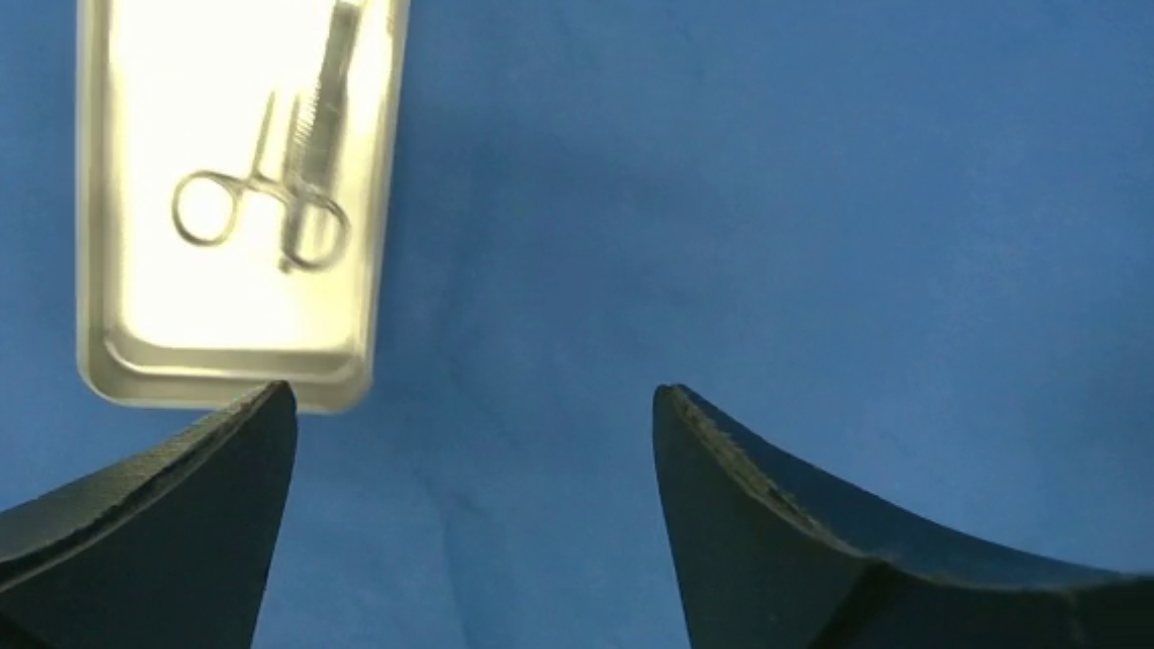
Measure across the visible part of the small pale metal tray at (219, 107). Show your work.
Real size ≈ 9.8 cm
Edge pixels: (80, 105), (395, 111)
Apparent size = √((395 - 80)² + (111 - 105)²) = 315 px
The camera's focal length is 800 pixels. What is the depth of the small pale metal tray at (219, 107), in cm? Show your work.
Depth = focal length · real size / apparent size = 800 · 9.8 / 315 = 24.9 cm
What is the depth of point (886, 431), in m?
0.342
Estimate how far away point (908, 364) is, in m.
0.337
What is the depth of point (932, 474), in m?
0.353
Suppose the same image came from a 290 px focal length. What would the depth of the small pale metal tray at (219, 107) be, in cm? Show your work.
Depth = focal length · real size / apparent size = 290 · 9.8 / 315 = 9.0 cm
